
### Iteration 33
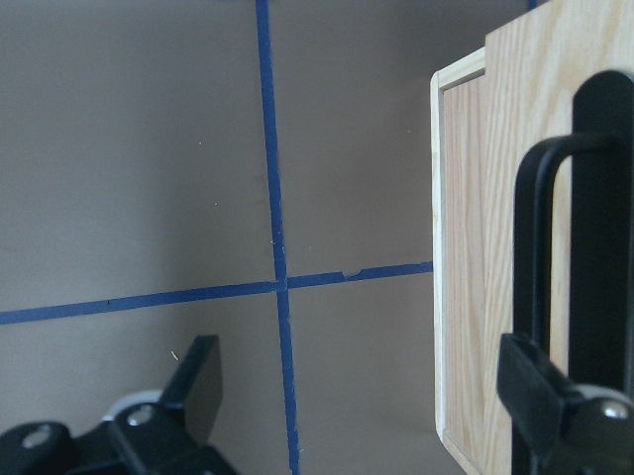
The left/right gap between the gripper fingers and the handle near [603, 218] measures 9.4 cm right.
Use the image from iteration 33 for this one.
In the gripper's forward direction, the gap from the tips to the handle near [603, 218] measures 2.8 cm.

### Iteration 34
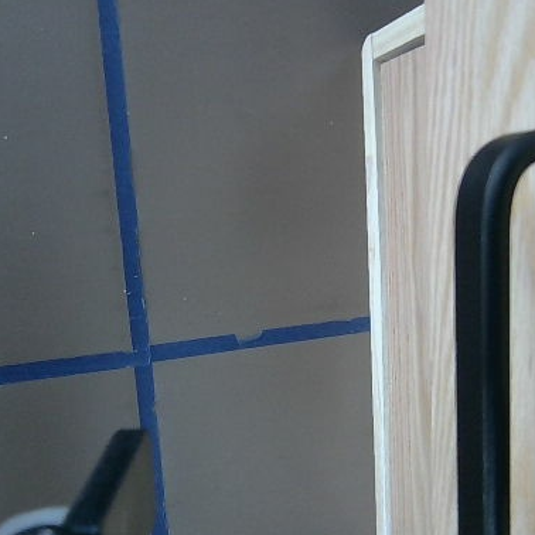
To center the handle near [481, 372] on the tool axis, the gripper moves 2.8 cm right and 2.3 cm up.
